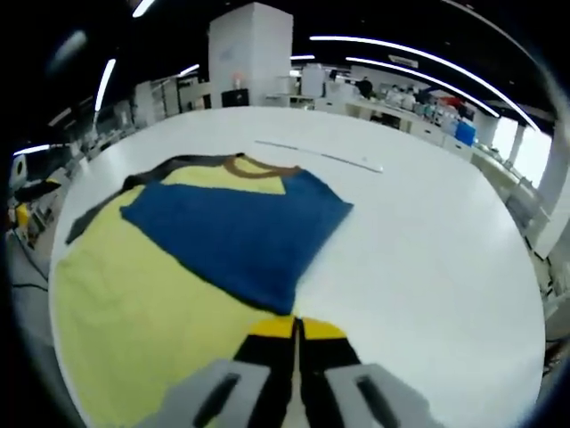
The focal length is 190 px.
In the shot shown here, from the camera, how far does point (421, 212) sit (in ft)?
0.712

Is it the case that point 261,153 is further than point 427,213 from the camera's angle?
Yes

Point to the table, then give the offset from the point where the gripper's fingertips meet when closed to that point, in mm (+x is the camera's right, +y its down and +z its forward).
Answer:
(427, 250), offset (136, -32, 41)

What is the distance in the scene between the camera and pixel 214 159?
0.322 m

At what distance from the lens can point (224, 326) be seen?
114 mm

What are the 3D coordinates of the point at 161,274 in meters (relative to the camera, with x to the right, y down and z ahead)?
(-0.126, 0.043, 0.143)

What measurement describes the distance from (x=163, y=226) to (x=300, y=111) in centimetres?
84.9

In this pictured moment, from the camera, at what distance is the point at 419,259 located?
6.29 inches

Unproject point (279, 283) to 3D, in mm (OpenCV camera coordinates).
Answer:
(-11, 41, 137)

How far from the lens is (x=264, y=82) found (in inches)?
88.85

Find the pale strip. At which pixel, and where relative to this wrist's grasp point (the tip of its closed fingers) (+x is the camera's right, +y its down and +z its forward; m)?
(321, 156), offset (0.039, -0.193, 0.207)

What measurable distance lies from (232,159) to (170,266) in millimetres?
231

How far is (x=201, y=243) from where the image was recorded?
168 millimetres

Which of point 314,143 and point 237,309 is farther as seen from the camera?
point 314,143

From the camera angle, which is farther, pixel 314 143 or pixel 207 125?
pixel 207 125

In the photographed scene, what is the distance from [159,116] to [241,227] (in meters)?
6.312

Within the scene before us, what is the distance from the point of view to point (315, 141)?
40.4 cm

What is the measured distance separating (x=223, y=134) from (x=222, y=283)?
1.632ft

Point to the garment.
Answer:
(134, 294)

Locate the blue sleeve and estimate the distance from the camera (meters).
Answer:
(236, 227), 0.183 meters

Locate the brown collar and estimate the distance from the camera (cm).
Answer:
[258, 168], 28.5 cm

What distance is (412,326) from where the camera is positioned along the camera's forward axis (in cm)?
11.2
